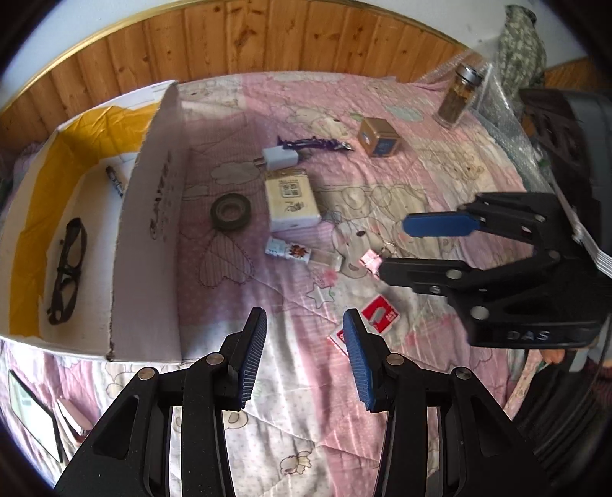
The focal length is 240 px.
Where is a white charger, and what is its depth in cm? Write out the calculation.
Position in the image: (277, 159)
Endpoints: (263, 161), (298, 152)
Size in pixels = sqrt((298 - 263)^2 + (161 - 152)^2) = 36 px
Actual size ≈ 4.7 cm
Depth = focal length * actual size / size in pixels = 240 * 4.7 / 36 = 31.3 cm
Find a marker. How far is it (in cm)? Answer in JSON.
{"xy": [115, 182], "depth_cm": 25.3}
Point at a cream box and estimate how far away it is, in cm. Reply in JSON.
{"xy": [292, 201], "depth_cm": 25.3}
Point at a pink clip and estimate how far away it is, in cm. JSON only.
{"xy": [371, 260], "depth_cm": 25.3}
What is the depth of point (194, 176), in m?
0.28
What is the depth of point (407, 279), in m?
0.12
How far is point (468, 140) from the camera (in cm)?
44.0
